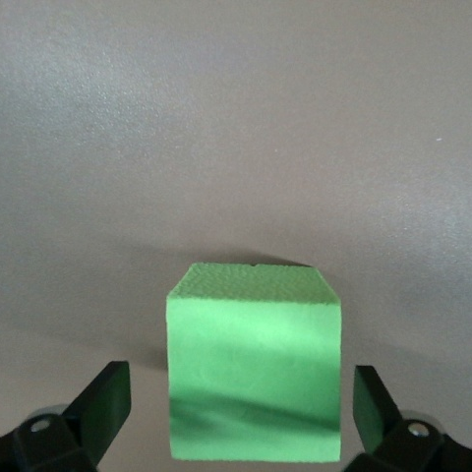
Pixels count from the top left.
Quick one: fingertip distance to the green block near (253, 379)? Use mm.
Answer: 36
